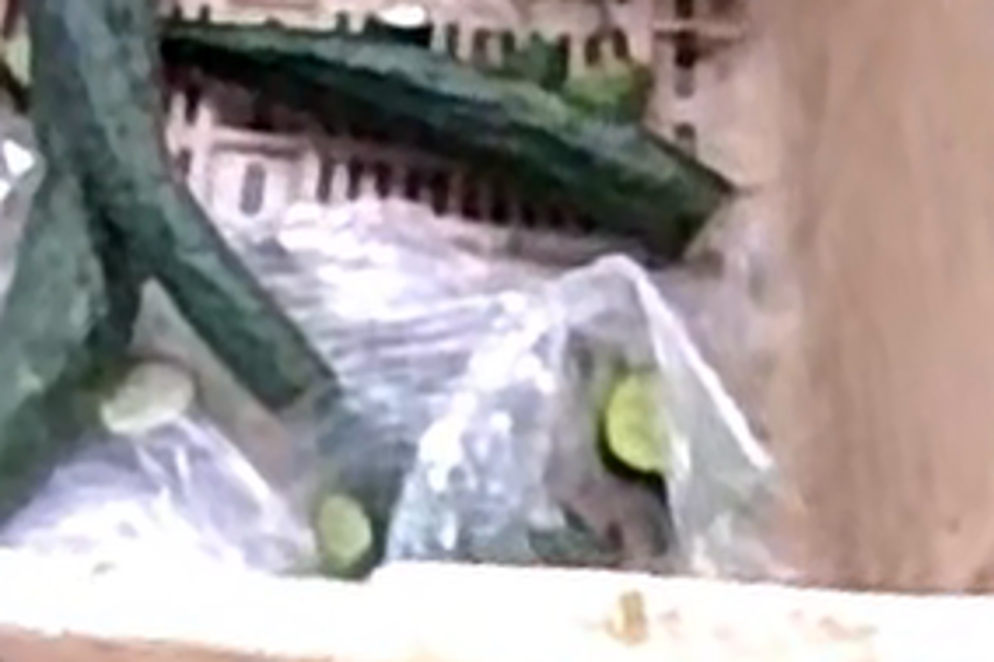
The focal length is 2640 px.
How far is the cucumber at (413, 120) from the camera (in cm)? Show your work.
Opposite edges: (172, 13), (708, 226)
True size ≈ 21.5 cm
Apparent size = sqrt((708 - 172)^2 + (226 - 13)^2) = 577 px
Depth = focal length * true size / apparent size = 2640 * 21.5 / 577 = 98.4 cm
